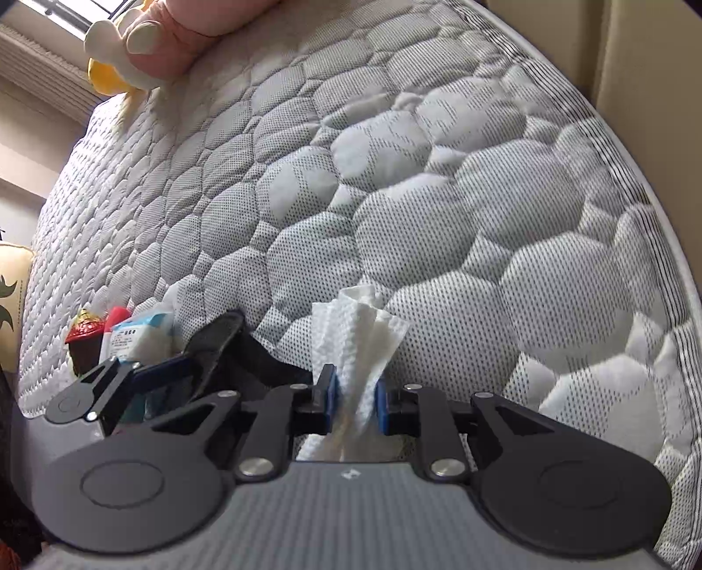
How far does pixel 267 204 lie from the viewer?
243 millimetres

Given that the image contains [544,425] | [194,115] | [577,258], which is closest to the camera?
[544,425]

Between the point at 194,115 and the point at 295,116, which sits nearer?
the point at 295,116

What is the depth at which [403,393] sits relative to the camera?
9.7cm

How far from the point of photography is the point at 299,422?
8.9 centimetres

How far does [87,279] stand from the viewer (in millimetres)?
414

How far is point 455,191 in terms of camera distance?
18.1cm

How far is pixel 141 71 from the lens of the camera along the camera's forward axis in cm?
37.5

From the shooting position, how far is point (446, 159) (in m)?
0.189

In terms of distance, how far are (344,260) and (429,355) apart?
79mm

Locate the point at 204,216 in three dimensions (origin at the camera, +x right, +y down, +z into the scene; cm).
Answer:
(-13.8, -7.4, 27.9)

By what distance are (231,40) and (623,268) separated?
60.5 cm

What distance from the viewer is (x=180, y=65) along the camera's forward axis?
42.1 centimetres

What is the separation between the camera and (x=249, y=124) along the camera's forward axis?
28.7cm

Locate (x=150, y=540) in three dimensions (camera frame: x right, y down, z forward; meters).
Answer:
(-0.030, 0.037, 0.032)

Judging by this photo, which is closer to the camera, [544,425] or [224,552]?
[224,552]

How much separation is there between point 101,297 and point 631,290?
553 millimetres

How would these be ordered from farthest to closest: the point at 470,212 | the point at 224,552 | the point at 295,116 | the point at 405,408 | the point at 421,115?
1. the point at 295,116
2. the point at 421,115
3. the point at 470,212
4. the point at 405,408
5. the point at 224,552

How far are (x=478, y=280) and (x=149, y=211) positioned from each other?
14.82 inches

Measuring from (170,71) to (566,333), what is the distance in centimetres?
66.2

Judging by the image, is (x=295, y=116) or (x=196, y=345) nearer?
(x=196, y=345)

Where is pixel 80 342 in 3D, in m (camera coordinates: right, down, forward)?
(-0.300, 0.053, 0.268)

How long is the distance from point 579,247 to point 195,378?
0.860 feet
